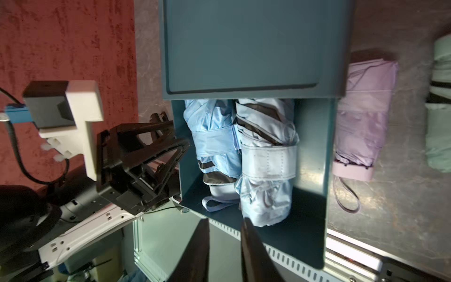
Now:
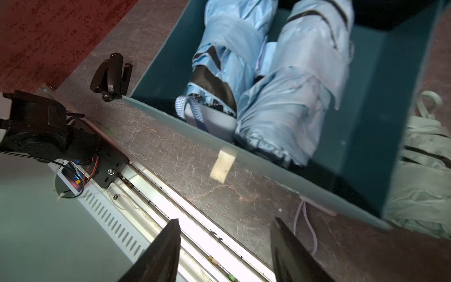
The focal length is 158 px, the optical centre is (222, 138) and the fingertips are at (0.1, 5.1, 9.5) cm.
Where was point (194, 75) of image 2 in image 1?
[203, 177]
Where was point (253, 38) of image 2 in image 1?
[222, 135]
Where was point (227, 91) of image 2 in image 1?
[225, 175]
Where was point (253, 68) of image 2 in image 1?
[232, 151]
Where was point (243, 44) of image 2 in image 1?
[218, 144]
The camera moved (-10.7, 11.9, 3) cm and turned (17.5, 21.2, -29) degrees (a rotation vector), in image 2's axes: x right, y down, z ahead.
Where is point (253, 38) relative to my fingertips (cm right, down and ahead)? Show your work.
Match in image 1: (222, 135)
Lens distortion: small
With the camera's turn undone = (222, 135) rotated by (-17.5, -21.2, 29) degrees = (150, 169)
Shift in y = 169 - 38 = 131 px
Pixels from centre = 169 - 138 = 31 px
Depth = (focal length * move down - pixels from centre * move ahead) / shift = (158 * 11.9 - 31 * 3) / 131 = (1880.2 - 93) / 131 = 1787.2 / 131 = 13.6 cm
Right of the camera ≈ 2.7 cm
Down from the camera ≈ -7.9 cm
Offset = (right, down, depth) - fingertips = (2.7, -7.9, 13.6) - (0.1, 5.1, 9.5) = (2.6, -13.0, 4.1) cm
Would closing now pinch that exact spot? no
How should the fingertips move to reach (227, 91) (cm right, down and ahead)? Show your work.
Match in image 1: (225, 175)
Lens distortion: small
With the camera's turn undone = (225, 175) rotated by (-17.5, -21.2, 29) degrees = (125, 215)
Shift in y = 215 - 91 = 124 px
Pixels from centre = 215 - 138 = 77 px
Depth = (focal length * move down - pixels from centre * move ahead) / shift = (158 * 11.9 - 77 * 3) / 124 = (1880.2 - 231) / 124 = 1649.2 / 124 = 13.3 cm
Right of the camera ≈ 0.4 cm
Down from the camera ≈ -3.7 cm
Offset = (right, down, depth) - fingertips = (0.4, -3.7, 13.3) - (0.1, 5.1, 9.5) = (0.3, -8.8, 3.8) cm
Would closing now pinch that exact spot? no
